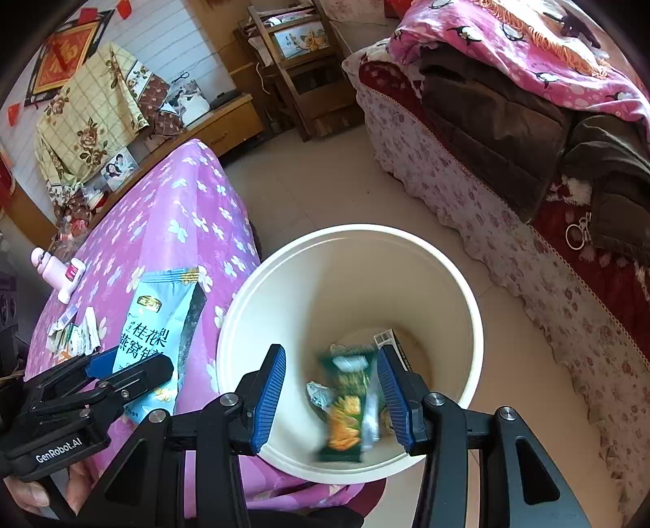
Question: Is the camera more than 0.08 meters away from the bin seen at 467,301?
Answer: yep

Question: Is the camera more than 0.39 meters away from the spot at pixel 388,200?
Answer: yep

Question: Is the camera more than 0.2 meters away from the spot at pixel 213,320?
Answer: yep

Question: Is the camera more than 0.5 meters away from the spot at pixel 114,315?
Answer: nope

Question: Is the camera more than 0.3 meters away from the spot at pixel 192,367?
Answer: nope

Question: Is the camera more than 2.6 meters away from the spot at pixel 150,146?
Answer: nope

